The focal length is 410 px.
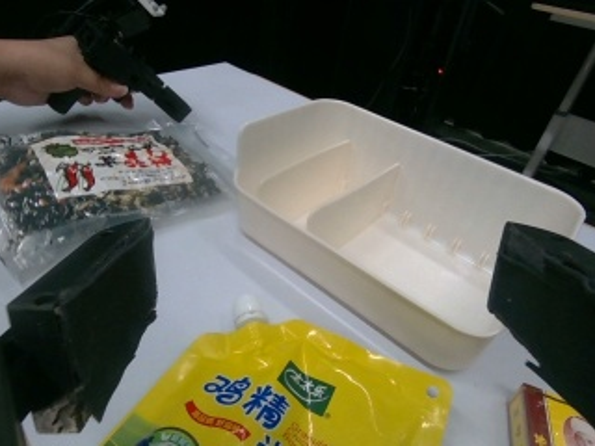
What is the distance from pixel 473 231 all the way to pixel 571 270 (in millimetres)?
296

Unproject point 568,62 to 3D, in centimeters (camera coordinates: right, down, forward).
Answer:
(115.9, -69.1, 176.7)

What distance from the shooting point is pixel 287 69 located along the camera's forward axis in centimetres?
163.2

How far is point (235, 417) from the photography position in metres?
0.209

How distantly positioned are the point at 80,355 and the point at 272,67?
1.669 metres

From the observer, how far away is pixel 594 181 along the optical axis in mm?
1907

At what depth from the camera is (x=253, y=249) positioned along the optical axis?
34.5cm

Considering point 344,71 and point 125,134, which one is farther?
point 344,71

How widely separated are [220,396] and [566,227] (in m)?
0.262

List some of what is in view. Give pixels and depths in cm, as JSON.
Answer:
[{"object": "pouch", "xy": [289, 394], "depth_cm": 22.6}, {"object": "tray", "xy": [408, 231], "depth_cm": 38.0}]

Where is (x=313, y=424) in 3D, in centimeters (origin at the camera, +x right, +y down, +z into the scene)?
(0.8, 10.8, 21.7)

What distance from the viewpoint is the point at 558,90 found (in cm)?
183.7

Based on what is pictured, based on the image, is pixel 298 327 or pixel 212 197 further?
pixel 212 197

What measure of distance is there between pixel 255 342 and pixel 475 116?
220.8 cm

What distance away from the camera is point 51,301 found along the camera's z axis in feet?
0.196

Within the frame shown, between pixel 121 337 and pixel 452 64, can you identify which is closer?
pixel 121 337

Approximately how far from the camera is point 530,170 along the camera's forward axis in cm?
163.2

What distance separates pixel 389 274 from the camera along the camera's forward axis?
1.118ft
